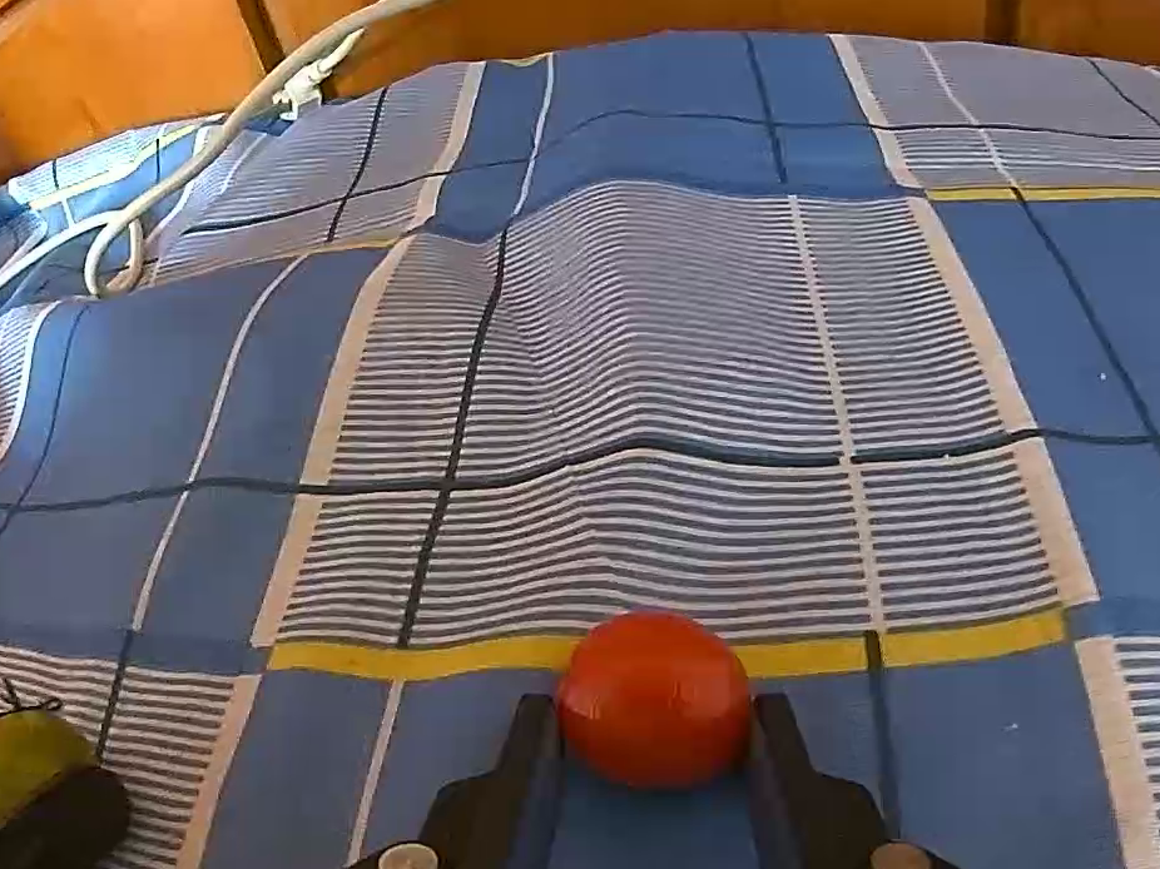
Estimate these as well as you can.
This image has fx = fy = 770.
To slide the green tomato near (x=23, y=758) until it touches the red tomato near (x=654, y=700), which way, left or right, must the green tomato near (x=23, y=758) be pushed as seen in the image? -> right
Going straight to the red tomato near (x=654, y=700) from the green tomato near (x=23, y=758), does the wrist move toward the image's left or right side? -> right
